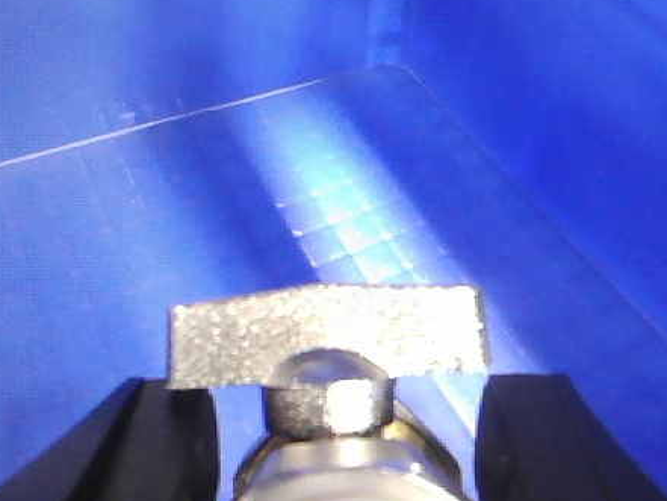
Using depth, how far is the surface at 310,140 from the valve located at 328,335? Give it in centimetres. Round it. Just the number.
32
Assess if the blue box located at 96,62 is at a larger distance from the camera than the surface at 11,462.
Yes
Distance from camera: which is greater, the surface at 89,295 or the surface at 265,308?
surface at 89,295
Is the gap between the camera and the valve located at 328,335 smaller than 8 cm?
No
Estimate how far from the lens the surface at 531,230 is. Give it in centimetres. Round it. Just the number.
38
